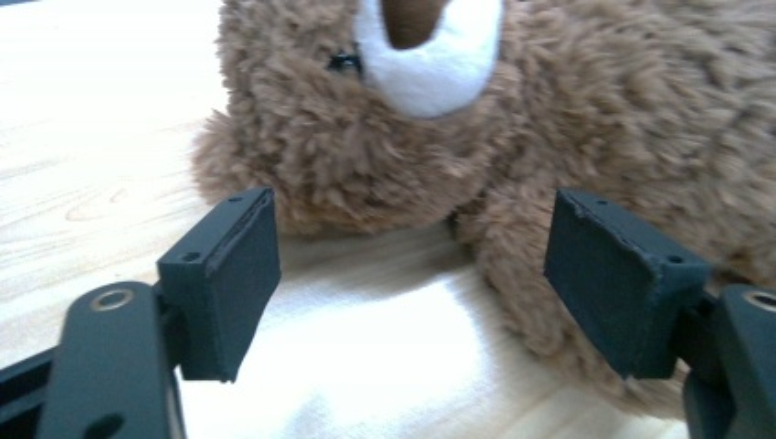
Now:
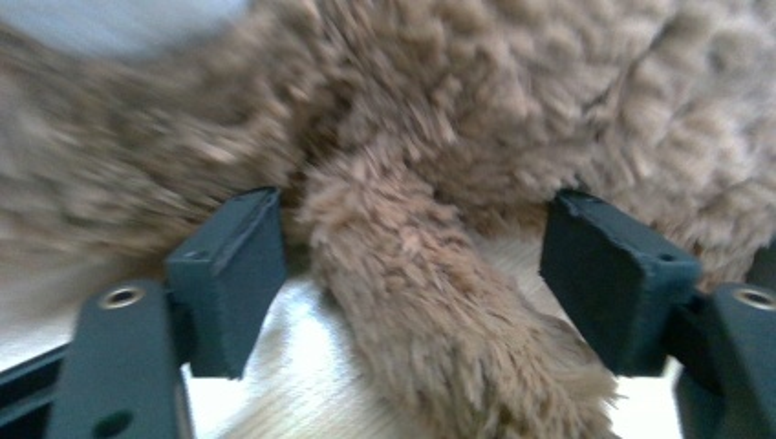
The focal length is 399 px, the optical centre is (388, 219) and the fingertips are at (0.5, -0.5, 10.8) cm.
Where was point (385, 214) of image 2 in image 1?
[541, 219]
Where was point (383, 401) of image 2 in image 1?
[529, 352]
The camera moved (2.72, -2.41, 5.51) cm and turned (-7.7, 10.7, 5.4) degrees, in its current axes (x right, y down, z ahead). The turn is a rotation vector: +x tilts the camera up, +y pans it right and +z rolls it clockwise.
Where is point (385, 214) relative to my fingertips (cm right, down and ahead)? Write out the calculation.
In image 1: (541, 219)
Lens distortion: small
Without the rotation = (541, 219) rotated by (7.7, -10.7, -5.4) degrees = (458, 156)
Parallax in x = 458 - 385 = 73 px
Pixels from centre = 458 - 388 = 70 px
Depth = (focal length * move right - pixels from centre * move ahead) / parallax = (399 * 2.72 - 70 * 5.51) / 73 = (1085.28 - 385.7) / 73 = 699.58 / 73 = 9.6 cm
Right of the camera = (x - centre x) * depth / focal length = (385 - 388) * 9.6 / 399 = -0.1 cm
Down from the camera = (y - centre y) * depth / focal length = (214 - 219) * 9.6 / 399 = -0.1 cm
From the fingertips = (right, down, depth) - fingertips = (-0.1, -0.1, 9.6) - (0.5, -0.5, 10.8) = (-0.6, 0.4, -1.2) cm
If I closed now, would that point be between the fingertips? yes
